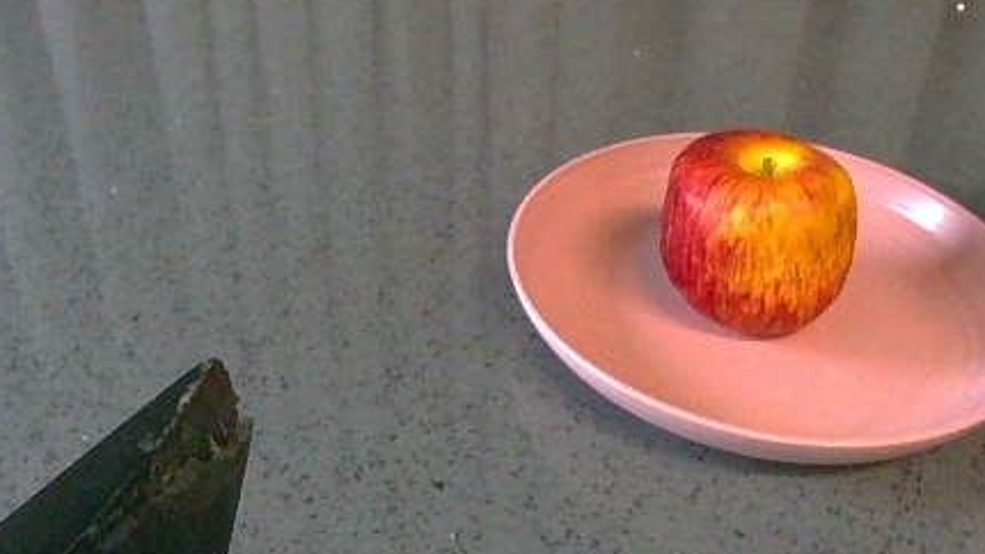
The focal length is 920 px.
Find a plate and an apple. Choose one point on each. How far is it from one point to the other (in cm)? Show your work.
Plate: pixel (889, 383), depth ≈ 31.8 cm
Apple: pixel (761, 232), depth ≈ 30.4 cm
Gap in the image plane ≈ 7.2 cm
Depth gap = 31.8 - 30.4 = 1.4 cm
Straight-line distance = √(gap in the image plane² + depth gap²) = √(7.2² + 1.4²) = 7.3 cm
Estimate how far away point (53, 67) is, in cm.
56.3
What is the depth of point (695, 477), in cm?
28.5
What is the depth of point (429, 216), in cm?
41.9
